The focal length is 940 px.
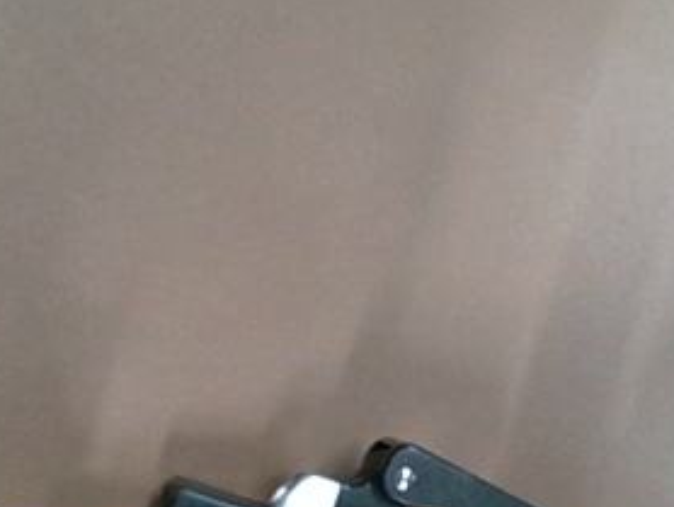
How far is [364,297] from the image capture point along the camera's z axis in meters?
0.250

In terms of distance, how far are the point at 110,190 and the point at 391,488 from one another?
0.295 feet

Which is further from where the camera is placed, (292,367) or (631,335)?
(631,335)

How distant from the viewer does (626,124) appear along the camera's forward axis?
0.988ft

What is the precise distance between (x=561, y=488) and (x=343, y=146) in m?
0.136

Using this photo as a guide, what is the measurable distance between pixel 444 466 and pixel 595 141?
135mm

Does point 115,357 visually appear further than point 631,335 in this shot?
No

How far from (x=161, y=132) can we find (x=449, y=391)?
0.363 ft

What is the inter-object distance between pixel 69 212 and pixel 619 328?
0.604 ft

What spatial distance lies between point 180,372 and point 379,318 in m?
0.058

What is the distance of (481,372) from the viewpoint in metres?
0.275

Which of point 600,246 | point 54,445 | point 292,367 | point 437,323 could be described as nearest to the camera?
point 54,445

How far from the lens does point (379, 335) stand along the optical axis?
25.4cm

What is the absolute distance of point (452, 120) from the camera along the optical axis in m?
0.262

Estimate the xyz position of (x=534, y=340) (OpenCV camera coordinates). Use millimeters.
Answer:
(61, 27, 286)

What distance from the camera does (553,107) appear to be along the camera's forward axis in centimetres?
28.3

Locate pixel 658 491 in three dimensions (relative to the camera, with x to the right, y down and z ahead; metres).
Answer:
(0.115, 0.085, 0.325)

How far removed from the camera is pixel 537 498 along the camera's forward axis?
0.956 ft

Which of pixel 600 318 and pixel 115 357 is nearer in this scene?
pixel 115 357

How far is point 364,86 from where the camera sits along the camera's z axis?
0.246 meters

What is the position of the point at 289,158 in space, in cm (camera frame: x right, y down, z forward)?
(-1.1, -2.3, 23.6)

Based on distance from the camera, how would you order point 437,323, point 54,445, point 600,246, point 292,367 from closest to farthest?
point 54,445
point 292,367
point 437,323
point 600,246

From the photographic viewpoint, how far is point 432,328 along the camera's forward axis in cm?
26.4
